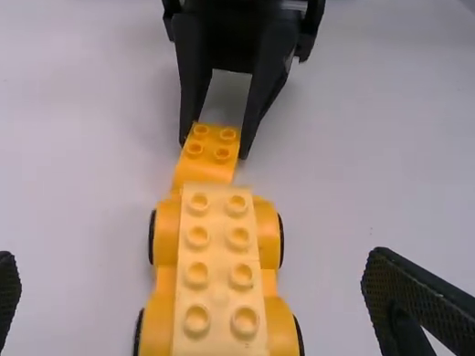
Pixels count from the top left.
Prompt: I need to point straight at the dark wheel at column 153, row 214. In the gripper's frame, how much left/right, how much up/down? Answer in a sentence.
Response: It's 1.8cm left and 3.3cm down in the gripper's frame.

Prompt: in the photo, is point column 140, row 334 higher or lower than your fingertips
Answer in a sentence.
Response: Point column 140, row 334 is lower in the photo.

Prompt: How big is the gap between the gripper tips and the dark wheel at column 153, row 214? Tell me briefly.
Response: Something like 7.5cm.

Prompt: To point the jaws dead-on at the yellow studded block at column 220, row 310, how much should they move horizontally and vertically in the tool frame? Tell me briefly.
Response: Roughly 1.0cm right and 3.3cm down.

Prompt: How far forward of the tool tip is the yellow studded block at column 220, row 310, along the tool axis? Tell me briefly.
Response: Approx. 1.4cm.

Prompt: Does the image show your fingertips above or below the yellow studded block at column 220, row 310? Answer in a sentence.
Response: In the image, the fingertips are above the yellow studded block at column 220, row 310.

